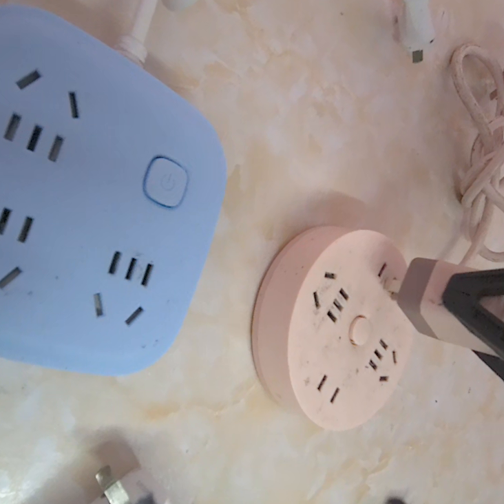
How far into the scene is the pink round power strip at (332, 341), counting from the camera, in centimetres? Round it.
23 cm
